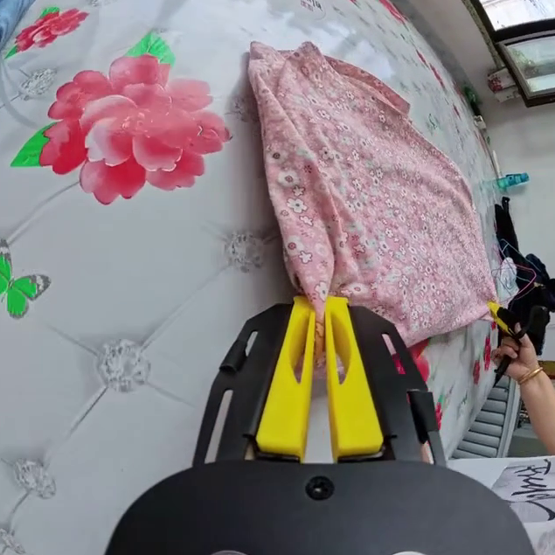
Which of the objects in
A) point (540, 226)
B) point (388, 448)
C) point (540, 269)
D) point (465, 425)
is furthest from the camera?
point (540, 226)

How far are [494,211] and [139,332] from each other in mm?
1371

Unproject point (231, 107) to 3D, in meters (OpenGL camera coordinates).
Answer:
(-0.045, 0.144, -0.185)

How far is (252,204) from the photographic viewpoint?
0.619 feet

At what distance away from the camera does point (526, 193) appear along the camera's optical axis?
39.16 inches

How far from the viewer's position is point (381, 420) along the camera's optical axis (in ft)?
0.196

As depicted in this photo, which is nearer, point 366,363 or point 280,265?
point 366,363

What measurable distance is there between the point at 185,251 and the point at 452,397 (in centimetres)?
50.6

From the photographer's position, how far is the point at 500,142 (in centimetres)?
108.9

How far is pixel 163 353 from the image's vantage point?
143 millimetres

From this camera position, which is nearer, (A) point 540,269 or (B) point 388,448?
(B) point 388,448

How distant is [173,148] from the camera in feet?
0.522

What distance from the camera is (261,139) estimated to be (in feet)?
0.650

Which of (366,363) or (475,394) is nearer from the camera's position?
(366,363)

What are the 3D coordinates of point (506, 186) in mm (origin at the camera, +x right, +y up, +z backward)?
(1433, 644, -1078)

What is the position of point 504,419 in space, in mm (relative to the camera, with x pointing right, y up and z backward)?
(1483, -951, -984)

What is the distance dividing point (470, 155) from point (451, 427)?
0.981 metres

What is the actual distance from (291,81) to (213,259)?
0.190m

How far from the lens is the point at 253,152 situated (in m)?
0.194

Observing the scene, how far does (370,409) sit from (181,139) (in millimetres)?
199

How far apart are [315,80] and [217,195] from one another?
0.193 meters

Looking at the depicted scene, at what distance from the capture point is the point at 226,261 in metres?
0.174

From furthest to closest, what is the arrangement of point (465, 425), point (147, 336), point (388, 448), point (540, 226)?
1. point (540, 226)
2. point (465, 425)
3. point (147, 336)
4. point (388, 448)
